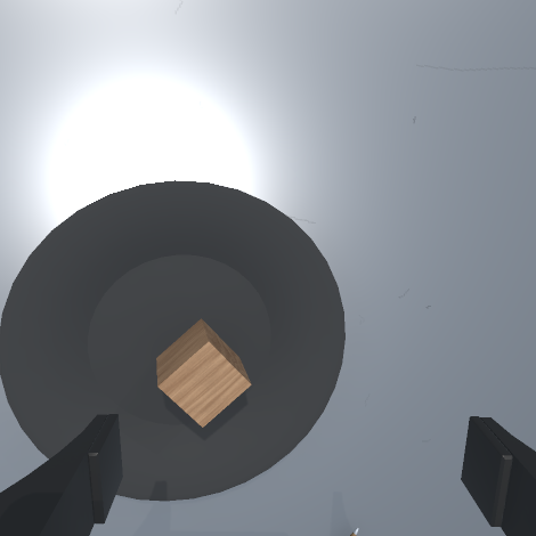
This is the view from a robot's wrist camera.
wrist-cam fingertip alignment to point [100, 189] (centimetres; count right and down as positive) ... [-7.5, -5.1]
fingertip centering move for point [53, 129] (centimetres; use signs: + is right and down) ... [-9.2, -7.6]
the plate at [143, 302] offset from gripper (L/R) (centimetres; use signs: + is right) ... -6.0
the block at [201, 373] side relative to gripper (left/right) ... left
